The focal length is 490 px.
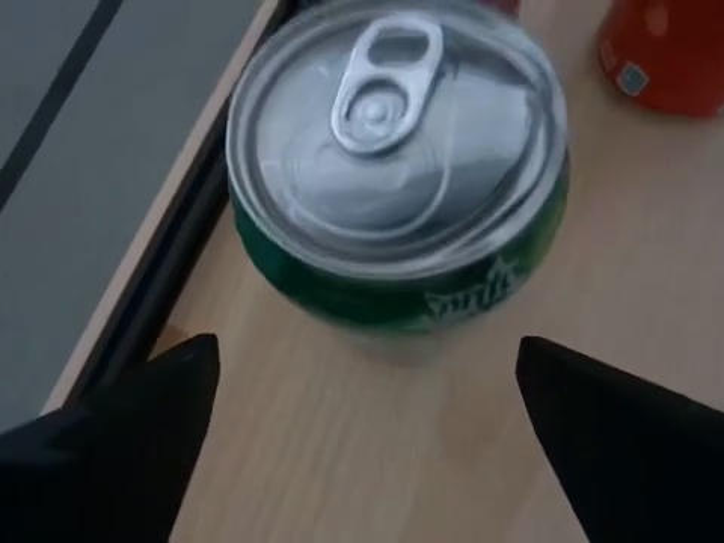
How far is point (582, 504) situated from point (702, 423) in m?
0.028

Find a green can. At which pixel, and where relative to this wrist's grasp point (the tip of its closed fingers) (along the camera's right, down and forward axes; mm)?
(394, 166), offset (2, -36, -36)

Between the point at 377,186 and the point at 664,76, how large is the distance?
0.160 m

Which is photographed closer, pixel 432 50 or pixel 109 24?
pixel 432 50

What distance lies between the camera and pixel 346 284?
0.078 metres

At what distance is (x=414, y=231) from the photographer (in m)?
0.074

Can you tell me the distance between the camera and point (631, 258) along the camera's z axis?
18.7 centimetres

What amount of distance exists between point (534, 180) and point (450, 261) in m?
0.017

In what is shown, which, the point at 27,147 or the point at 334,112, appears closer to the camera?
the point at 334,112

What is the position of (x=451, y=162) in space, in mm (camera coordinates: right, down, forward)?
(13, -16, 72)

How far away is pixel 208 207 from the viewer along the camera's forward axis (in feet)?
0.784

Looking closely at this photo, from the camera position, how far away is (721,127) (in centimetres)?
19.8

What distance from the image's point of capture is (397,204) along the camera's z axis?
0.074m

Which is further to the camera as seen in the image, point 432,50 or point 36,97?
point 36,97

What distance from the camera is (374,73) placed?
0.247ft

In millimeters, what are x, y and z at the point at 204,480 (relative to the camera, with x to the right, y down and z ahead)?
(-59, 78, 177)

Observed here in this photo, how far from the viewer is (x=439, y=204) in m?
0.073
